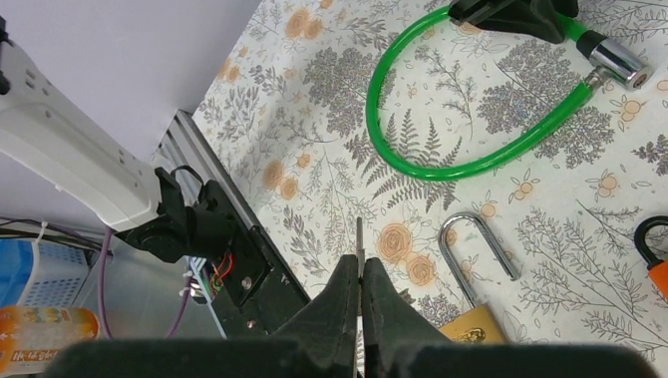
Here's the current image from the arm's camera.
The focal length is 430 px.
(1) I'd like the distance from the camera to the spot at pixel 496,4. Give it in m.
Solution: 0.303 meters
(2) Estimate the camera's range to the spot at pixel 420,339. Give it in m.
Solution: 0.077 meters
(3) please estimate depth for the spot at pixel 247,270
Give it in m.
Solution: 0.542 meters
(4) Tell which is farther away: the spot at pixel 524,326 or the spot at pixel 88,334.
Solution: The spot at pixel 88,334
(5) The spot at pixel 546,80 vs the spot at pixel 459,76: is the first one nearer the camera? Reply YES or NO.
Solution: YES
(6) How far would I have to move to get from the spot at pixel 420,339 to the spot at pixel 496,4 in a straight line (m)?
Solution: 0.293 meters
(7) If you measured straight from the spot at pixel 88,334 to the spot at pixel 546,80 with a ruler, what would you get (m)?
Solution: 0.800 meters
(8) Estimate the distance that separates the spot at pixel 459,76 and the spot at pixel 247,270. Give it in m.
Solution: 0.336 meters
